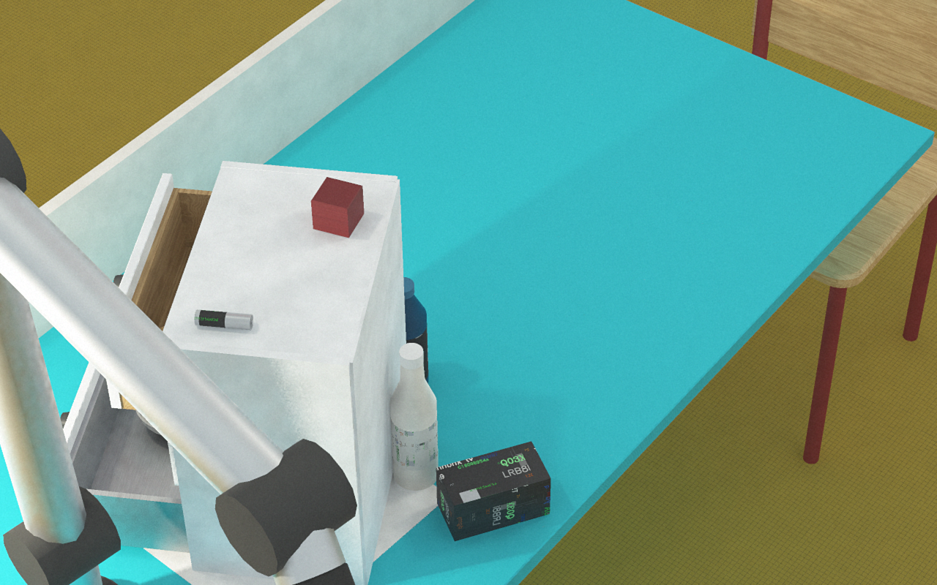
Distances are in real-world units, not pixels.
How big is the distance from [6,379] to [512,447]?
2.362 feet

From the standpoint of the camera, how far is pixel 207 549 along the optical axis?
257.4cm

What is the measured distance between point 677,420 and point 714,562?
332 millimetres

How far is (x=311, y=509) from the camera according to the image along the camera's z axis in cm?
196.2

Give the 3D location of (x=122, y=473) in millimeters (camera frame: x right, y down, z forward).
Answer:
(-456, 239, 2708)

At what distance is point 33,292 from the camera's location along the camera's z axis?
6.659ft

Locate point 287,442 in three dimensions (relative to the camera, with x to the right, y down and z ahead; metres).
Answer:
(-0.213, 0.177, 2.411)

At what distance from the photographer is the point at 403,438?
2635 mm

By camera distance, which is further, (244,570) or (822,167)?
(822,167)

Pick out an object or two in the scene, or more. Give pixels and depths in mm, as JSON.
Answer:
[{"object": "cube", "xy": [337, 207], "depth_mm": 2430}, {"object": "bottle", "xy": [413, 423], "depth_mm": 2612}]

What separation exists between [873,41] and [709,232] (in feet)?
2.18

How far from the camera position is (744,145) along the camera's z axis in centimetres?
321.0

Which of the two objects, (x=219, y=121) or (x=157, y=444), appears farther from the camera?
(x=219, y=121)

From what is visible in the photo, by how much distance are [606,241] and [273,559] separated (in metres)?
1.21

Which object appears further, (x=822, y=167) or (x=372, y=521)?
(x=822, y=167)

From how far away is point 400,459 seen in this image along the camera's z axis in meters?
2.67

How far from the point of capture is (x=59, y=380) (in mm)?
2852

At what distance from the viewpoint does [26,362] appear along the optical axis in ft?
7.25
